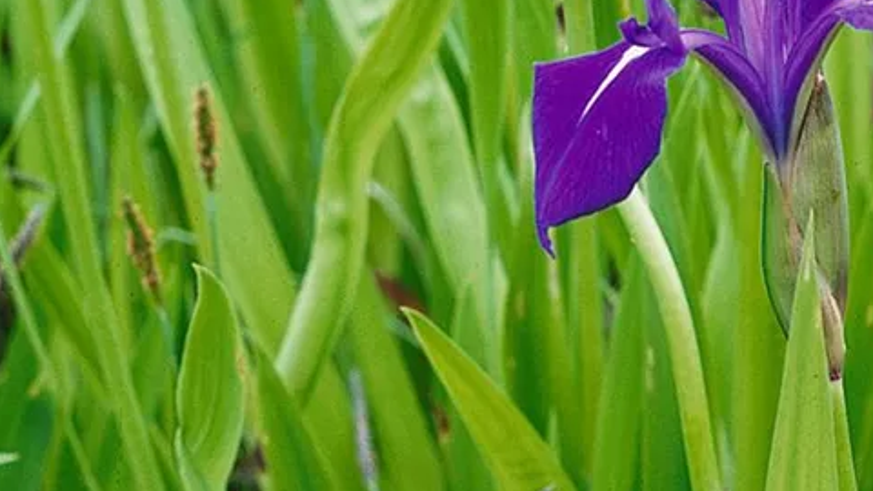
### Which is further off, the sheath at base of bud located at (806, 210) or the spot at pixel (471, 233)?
spot at pixel (471, 233)

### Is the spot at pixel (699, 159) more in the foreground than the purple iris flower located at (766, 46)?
No.

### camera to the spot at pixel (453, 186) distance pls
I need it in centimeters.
82.7

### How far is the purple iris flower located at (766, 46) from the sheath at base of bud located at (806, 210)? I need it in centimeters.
3.7

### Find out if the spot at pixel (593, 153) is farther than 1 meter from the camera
No.

